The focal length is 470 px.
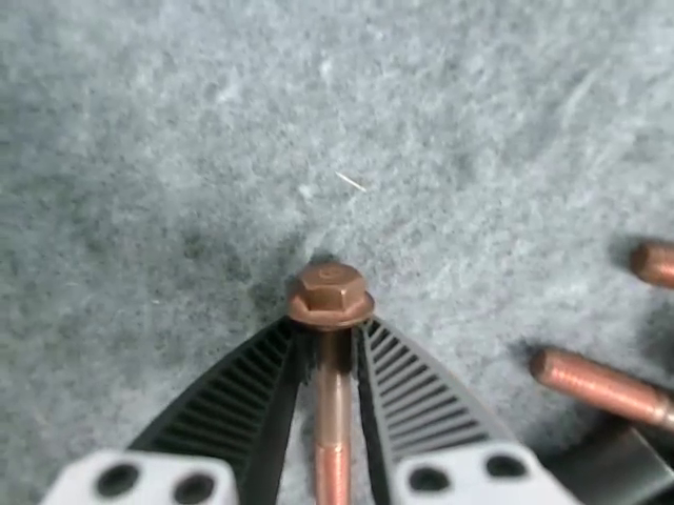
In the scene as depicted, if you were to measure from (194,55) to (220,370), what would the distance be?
6.9cm

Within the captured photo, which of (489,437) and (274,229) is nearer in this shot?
(489,437)

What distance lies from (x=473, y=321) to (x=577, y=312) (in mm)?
25

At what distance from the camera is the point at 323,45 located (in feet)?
0.335

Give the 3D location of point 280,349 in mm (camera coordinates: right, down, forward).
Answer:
(-14, 23, 114)

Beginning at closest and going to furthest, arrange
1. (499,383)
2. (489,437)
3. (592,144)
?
(489,437), (592,144), (499,383)

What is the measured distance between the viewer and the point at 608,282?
0.115 m

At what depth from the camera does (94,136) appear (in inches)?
4.40

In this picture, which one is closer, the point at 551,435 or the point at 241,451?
the point at 241,451

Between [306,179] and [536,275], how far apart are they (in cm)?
6.0

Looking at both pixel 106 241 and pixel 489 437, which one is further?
pixel 106 241

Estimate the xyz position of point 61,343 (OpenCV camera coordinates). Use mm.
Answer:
(-76, 25, 131)

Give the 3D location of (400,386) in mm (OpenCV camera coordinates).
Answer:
(13, 27, 96)

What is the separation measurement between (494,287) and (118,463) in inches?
3.47

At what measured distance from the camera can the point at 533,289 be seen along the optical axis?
0.117 meters

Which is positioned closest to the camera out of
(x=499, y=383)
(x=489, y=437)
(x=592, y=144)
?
(x=489, y=437)

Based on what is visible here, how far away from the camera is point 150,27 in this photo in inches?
4.07

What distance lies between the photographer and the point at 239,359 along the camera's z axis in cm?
10.6

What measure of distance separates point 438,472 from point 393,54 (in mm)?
81

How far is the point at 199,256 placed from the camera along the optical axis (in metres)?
0.120

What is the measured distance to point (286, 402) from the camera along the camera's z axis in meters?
0.108

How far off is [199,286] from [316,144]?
48 mm

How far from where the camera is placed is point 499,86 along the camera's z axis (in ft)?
0.336
